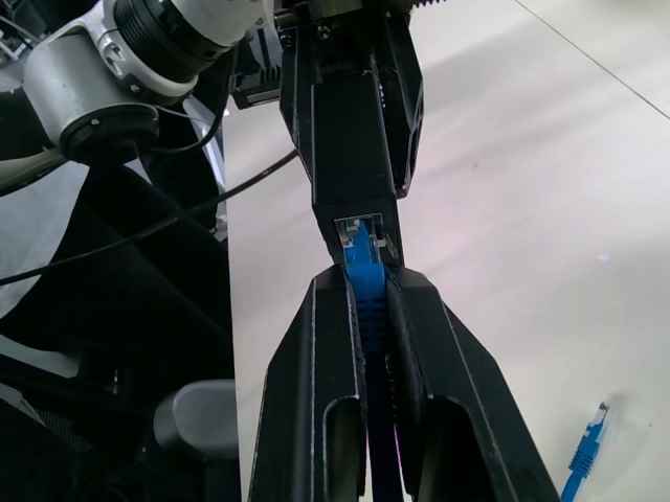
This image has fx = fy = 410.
Does the gap between the lens and the point at (642, 413) exceed 30 cm?
Nope.
What distance separates the point at (630, 414) from the camera (centimetres)?
20.2
At what distance from the camera does the point at (396, 309) appear (centimetres)?
7.7
the camera and the point at (336, 220) more than 20 cm apart?
Nope.
Looking at this photo, what's the depth of the point at (74, 144) (centimetres)?
22.7
Check: the point at (562, 127) nearer than 65 cm to camera?
Yep.
What's the z-distance of the point at (399, 284) from the camera (centimetres)?
8.1
